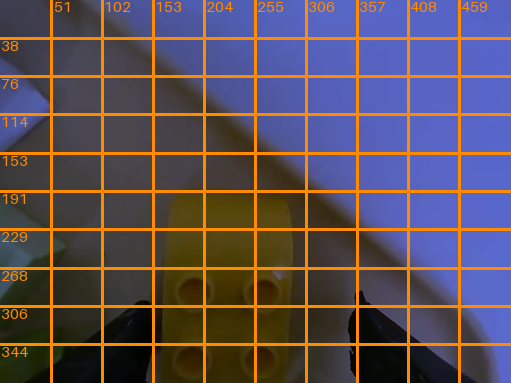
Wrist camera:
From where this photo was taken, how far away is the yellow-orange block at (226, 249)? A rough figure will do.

8 cm.

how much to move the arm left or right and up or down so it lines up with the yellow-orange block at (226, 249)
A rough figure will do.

1 cm to the left and 3 cm up.

